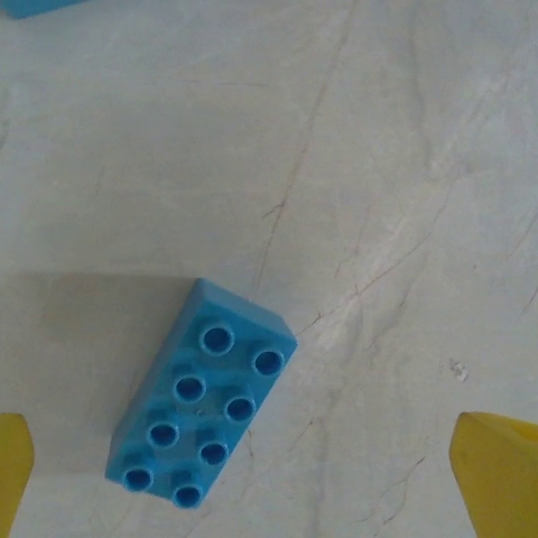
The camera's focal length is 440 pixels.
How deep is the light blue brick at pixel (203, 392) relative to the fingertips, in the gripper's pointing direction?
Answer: 25 mm ahead.
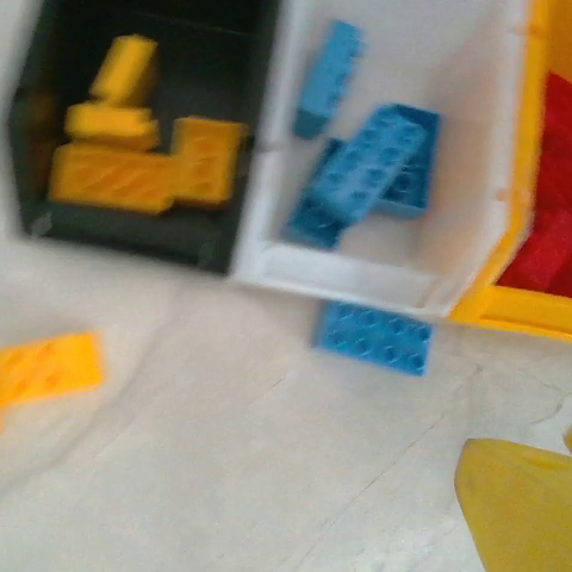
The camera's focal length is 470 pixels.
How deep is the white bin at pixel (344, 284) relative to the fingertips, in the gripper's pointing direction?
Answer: 161 mm ahead.
